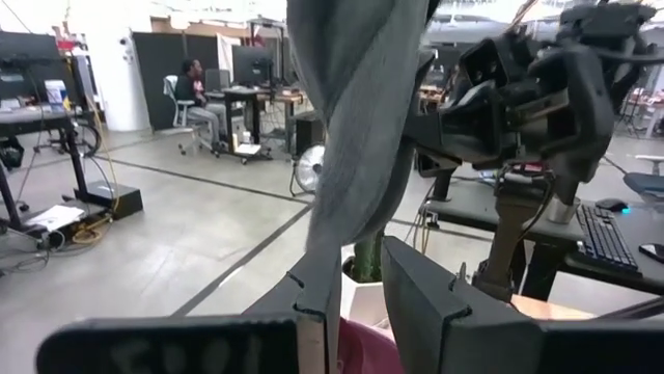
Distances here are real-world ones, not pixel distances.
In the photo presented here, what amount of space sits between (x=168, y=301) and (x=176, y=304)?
6.0 centimetres

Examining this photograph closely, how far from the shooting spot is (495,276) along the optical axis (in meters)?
0.71

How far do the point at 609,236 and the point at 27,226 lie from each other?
129.84 inches

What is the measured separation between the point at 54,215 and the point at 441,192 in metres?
2.86

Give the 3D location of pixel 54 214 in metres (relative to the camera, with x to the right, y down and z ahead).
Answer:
(-2.138, 0.186, 2.531)

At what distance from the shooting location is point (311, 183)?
10.871 ft

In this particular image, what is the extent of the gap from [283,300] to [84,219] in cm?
315.5

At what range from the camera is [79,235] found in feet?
8.26

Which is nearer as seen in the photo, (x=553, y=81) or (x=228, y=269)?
(x=553, y=81)

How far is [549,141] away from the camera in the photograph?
0.24 m

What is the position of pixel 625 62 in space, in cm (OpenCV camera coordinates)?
(25.3, -11.1, 28.9)

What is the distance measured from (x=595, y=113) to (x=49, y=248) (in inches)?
120.36

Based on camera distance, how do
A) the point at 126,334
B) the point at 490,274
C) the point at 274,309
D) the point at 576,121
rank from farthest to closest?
the point at 490,274, the point at 576,121, the point at 274,309, the point at 126,334

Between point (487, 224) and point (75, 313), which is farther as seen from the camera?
point (75, 313)

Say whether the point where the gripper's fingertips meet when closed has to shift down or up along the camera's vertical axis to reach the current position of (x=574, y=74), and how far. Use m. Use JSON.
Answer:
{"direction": "up", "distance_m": 0.098}

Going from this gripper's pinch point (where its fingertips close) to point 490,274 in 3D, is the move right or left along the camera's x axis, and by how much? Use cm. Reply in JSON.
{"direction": "right", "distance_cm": 32.2}

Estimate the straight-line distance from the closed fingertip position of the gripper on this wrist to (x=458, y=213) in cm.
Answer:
96.1

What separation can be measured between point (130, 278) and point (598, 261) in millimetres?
2319

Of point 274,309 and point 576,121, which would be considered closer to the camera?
point 274,309

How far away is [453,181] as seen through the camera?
3.970ft

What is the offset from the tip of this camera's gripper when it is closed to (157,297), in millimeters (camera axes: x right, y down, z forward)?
(-1034, 599, 1810)

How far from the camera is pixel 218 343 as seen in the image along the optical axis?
3.6 cm

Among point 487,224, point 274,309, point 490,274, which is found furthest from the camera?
point 487,224

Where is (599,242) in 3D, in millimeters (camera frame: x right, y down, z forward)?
(725, 144, 912)

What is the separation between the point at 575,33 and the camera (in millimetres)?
298

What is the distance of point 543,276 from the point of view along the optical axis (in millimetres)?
950

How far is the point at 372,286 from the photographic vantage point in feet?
2.35
